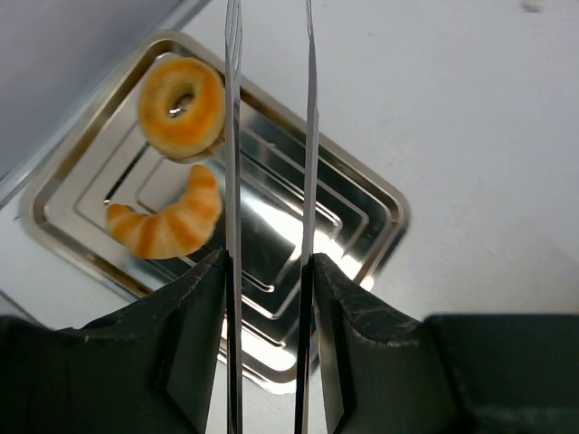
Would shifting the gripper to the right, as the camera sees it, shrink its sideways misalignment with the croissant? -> no
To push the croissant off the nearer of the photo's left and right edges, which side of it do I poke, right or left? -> right
